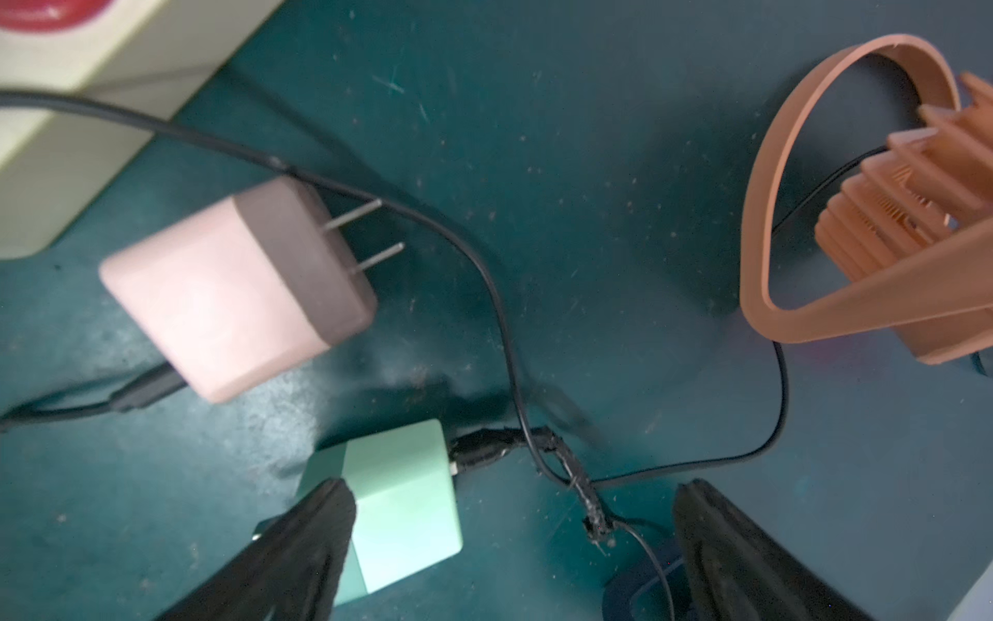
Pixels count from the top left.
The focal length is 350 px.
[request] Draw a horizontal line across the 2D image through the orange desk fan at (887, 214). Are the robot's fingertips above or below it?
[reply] The robot's fingertips appear below the orange desk fan at (887, 214) in the 2D image.
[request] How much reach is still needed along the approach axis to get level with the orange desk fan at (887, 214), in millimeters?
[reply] Roughly 66 mm ahead of the tips.
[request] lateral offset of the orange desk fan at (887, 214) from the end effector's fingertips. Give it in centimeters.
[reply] Maybe 13.9 cm to the right.
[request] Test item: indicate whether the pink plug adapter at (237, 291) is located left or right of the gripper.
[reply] Should be left.
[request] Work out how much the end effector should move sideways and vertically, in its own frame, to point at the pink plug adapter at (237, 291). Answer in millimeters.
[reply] The gripper should go 64 mm to the left and 54 mm up.
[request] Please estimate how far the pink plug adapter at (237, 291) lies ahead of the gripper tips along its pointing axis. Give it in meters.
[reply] Roughly 0.012 m.
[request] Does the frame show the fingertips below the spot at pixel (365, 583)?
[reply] No.
